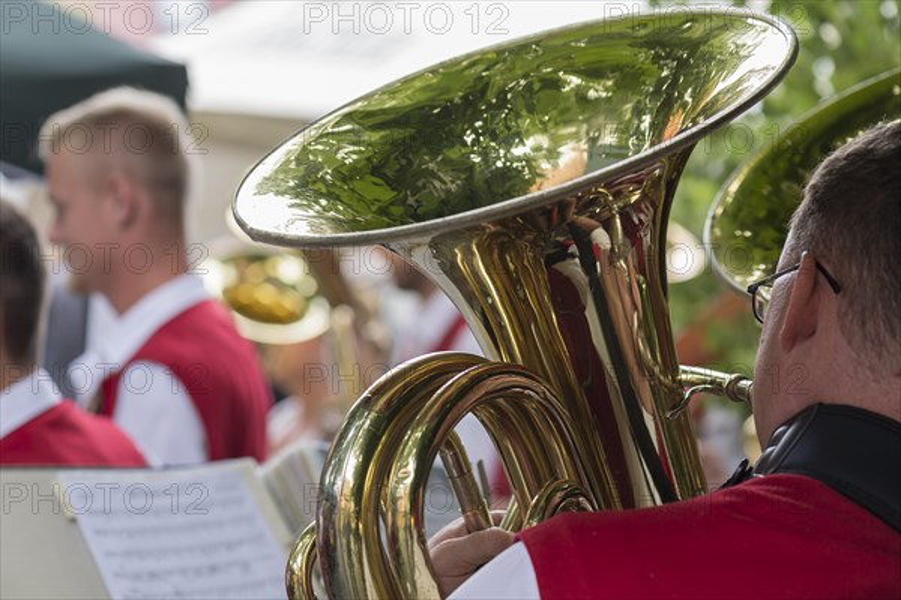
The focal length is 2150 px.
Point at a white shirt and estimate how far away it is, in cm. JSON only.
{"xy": [144, 380], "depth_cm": 247.4}
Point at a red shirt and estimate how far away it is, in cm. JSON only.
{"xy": [210, 378], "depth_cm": 251.6}
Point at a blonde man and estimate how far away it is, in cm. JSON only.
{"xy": [147, 284], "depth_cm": 263.5}
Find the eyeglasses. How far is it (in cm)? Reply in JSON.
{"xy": [768, 285], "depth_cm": 169.1}
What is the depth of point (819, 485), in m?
1.46
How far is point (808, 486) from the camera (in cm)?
145.8
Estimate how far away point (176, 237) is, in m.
2.70
